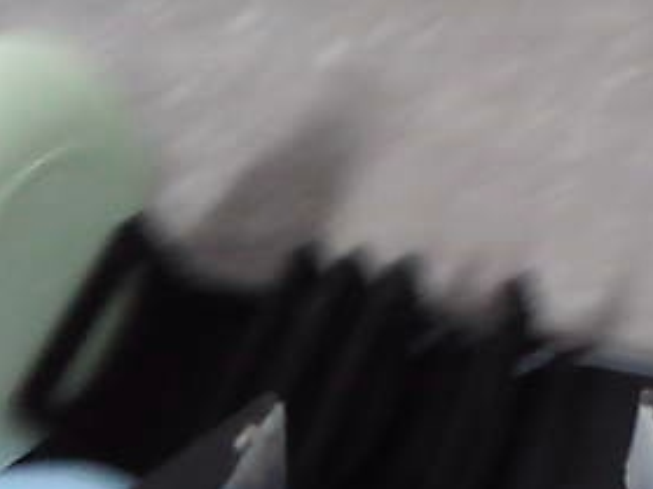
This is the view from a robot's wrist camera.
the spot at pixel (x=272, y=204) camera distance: 579 mm
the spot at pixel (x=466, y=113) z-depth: 564 mm
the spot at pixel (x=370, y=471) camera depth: 432 mm
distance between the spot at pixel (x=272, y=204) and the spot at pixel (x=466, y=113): 116 mm
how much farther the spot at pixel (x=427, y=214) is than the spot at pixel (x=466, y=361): 80 mm
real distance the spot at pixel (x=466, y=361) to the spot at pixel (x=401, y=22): 256 mm
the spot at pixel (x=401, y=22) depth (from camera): 630 mm
